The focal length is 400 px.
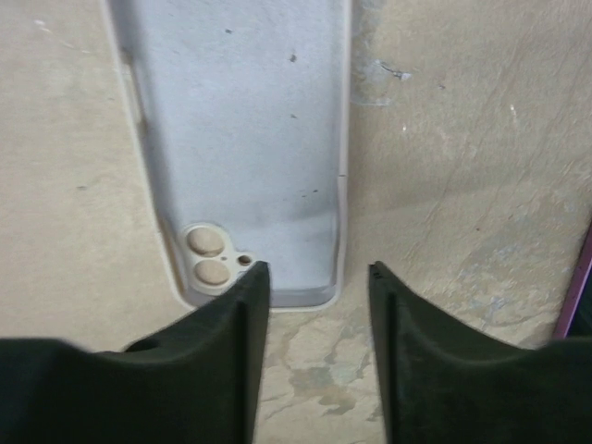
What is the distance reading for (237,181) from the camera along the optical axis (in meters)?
0.165

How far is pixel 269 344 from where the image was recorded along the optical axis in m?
0.213

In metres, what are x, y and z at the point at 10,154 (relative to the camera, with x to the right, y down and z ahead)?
(-0.111, -0.026, 0.164)

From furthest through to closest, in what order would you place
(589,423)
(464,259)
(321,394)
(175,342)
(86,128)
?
(321,394), (464,259), (86,128), (175,342), (589,423)

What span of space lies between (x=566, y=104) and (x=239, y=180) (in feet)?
0.420

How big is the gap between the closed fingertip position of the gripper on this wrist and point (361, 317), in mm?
64

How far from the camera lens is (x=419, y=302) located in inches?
3.99

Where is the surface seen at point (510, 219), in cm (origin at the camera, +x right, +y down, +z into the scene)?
(9.3, -0.1, 16.8)

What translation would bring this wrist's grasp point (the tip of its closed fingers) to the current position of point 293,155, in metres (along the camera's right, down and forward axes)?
(-0.010, -0.043, 0.009)

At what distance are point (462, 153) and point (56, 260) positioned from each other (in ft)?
0.602

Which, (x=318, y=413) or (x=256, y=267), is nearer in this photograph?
(x=256, y=267)

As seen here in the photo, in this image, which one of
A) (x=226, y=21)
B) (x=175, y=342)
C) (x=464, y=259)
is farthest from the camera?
(x=464, y=259)

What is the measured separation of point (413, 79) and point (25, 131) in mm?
146

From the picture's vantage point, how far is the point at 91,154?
16.2 cm

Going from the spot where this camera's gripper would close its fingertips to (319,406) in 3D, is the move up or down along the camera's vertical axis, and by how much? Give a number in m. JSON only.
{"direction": "down", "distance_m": 0.093}

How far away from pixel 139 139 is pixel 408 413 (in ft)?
0.441

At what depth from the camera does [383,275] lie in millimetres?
124

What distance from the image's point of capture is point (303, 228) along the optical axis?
17.5cm

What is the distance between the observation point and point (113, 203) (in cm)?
17.3

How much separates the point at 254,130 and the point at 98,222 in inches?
3.19

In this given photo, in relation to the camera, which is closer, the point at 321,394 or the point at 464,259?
the point at 464,259

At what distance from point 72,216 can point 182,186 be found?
0.052 meters

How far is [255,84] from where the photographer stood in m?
0.145

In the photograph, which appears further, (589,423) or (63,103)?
(63,103)

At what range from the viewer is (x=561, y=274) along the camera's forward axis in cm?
18.1

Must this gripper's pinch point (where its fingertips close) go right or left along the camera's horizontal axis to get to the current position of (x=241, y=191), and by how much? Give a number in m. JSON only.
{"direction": "left", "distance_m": 0.031}

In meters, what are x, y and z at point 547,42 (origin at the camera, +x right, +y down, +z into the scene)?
(0.086, -0.062, 0.132)
